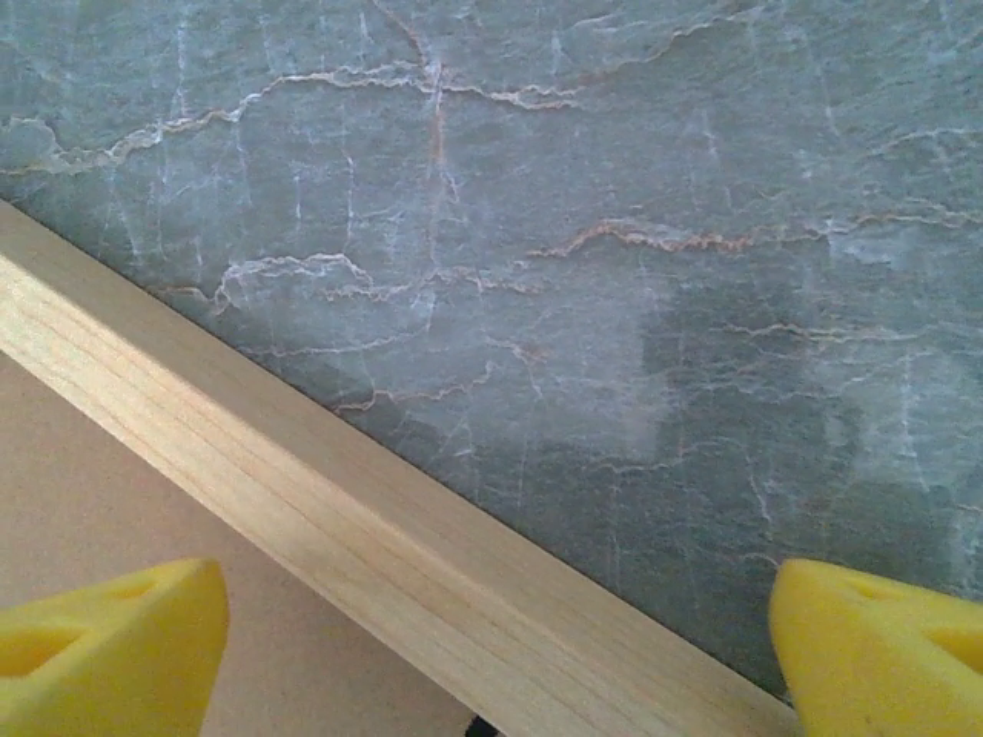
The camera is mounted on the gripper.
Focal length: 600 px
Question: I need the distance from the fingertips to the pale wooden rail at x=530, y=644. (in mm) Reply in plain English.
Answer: The distance from the fingertips to the pale wooden rail is 9 millimetres.

